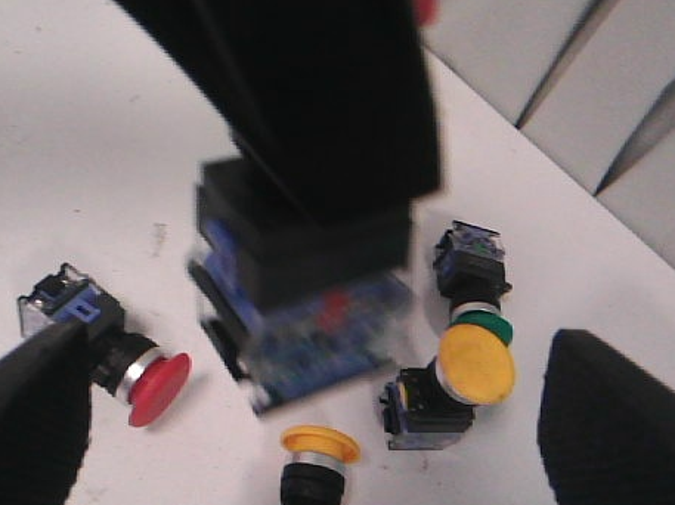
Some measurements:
Do you know how wide the yellow cap seen at (477, 363) is (cm)? A rough figure will do. Tell me briefly.
Answer: It's about 4 cm across.
Could you estimate how far the yellow cap seen at (477, 363) is from the camera (cm)? A rough figure will do. Tell me briefly.
Answer: The camera is 34 cm from the yellow cap seen at (477, 363).
